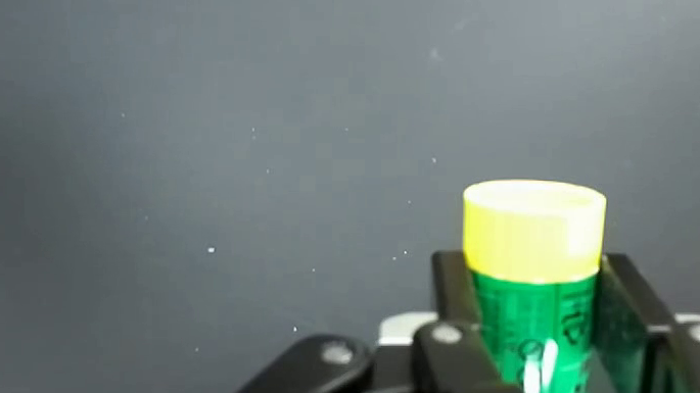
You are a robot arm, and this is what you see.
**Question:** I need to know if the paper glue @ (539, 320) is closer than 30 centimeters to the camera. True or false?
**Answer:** True

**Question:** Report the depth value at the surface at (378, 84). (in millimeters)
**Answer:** 455 millimeters

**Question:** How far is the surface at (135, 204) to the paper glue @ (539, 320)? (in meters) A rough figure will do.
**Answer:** 0.28 meters

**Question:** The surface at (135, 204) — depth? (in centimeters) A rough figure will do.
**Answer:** 39 centimeters

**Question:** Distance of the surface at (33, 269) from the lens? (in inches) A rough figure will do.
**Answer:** 14 inches

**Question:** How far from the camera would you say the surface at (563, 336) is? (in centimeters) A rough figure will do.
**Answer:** 16 centimeters

